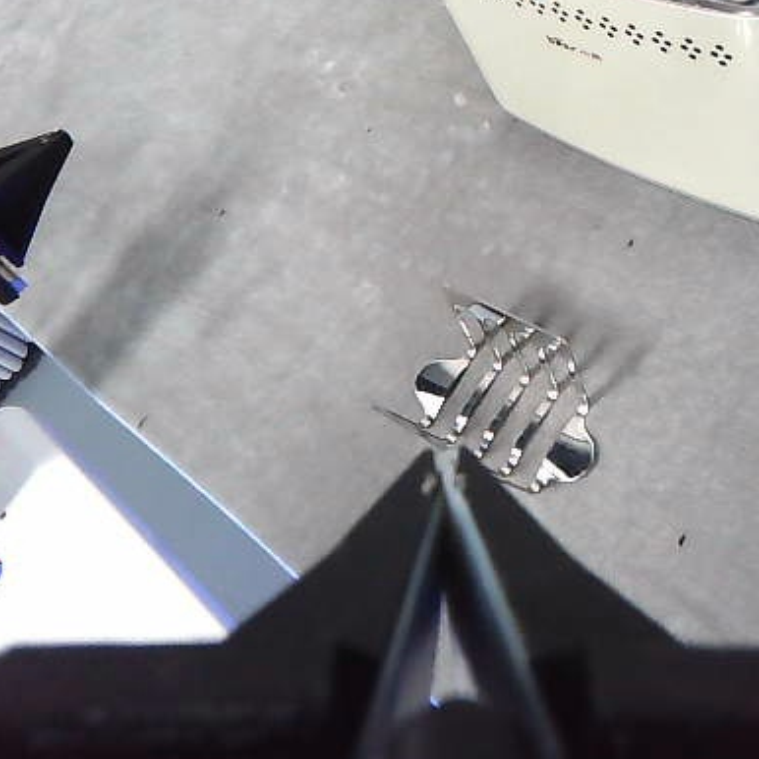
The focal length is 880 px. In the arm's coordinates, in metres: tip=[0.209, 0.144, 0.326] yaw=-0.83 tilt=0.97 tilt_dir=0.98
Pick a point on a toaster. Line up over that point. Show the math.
Toaster: pixel (726, 28)
Going straight down, the gripper lands at: (686, 747)
Error right in the picture ≈ 0.062 m
Error up in the picture ≈ 0.219 m
Picture right, in the arm's axes = (cos(yaw), sin(yaw)) = (cos(-0.83), sin(-0.83)) = (0.675, -0.738)
Picture up, in the arm's axes = (-sin(yaw), cos(yaw)) = (0.738, 0.675)
Move = error right × picture right + error up × picture up = 0.062 × (0.675, -0.738) + 0.219 × (0.738, 0.675) = (0.203, 0.102) m
Goal = tip + move = (0.209, 0.144) + (0.203, 0.102) = (0.412, 0.246) m
Length of the move = √(0.203² + 0.102²) = 0.227 m
Already lined up (within 0.02 m)? 0.227 ≥ 0.02, so no
